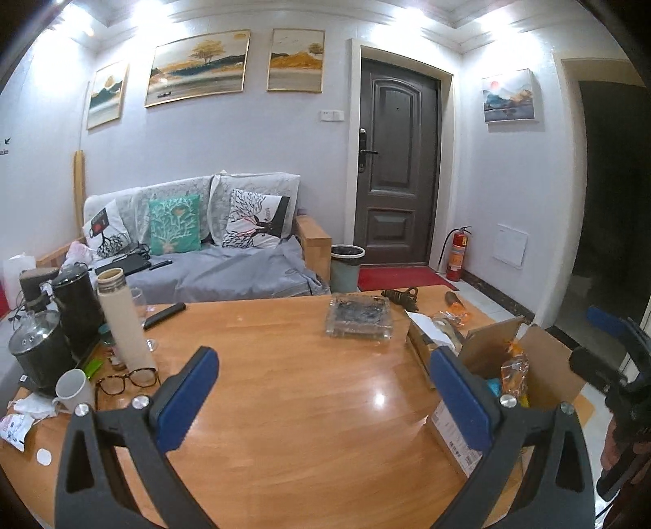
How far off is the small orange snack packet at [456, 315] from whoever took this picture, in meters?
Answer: Around 0.613 meters.
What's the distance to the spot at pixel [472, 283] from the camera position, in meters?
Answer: Around 2.018 meters.
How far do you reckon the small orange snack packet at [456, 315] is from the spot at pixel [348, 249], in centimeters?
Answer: Around 126.1 centimeters.
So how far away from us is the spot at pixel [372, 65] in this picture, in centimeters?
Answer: Around 159.9 centimeters.
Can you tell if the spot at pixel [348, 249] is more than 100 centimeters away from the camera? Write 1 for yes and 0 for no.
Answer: 1
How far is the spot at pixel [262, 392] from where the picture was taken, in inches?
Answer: Around 15.1 inches.
